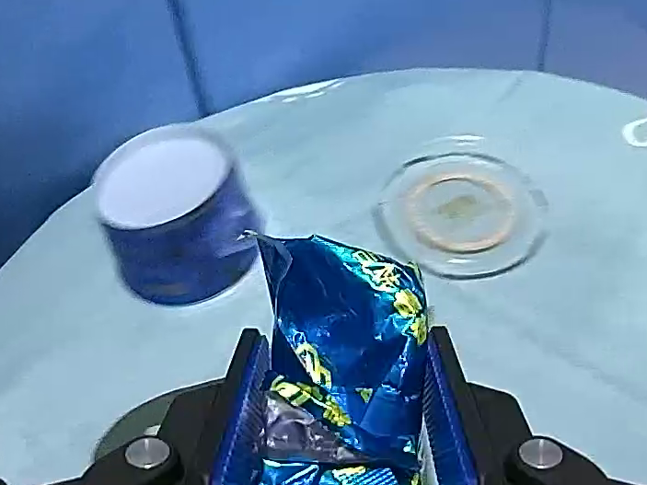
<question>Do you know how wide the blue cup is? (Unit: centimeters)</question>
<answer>6.6 cm</answer>
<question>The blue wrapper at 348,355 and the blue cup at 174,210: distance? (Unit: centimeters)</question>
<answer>15.1 cm</answer>
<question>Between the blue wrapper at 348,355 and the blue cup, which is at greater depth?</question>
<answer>the blue cup</answer>
